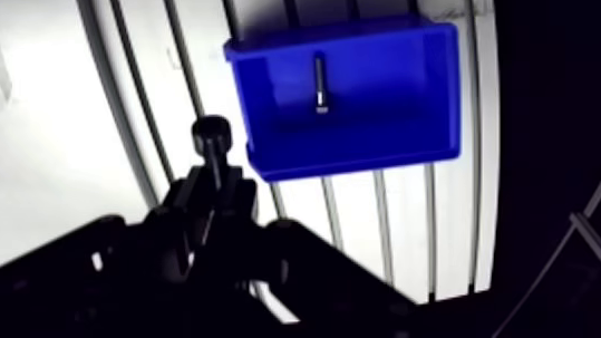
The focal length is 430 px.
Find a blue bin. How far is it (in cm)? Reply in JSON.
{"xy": [385, 58], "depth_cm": 35.0}
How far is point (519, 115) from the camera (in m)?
1.305
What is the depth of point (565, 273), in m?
1.634
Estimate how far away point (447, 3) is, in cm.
33.0
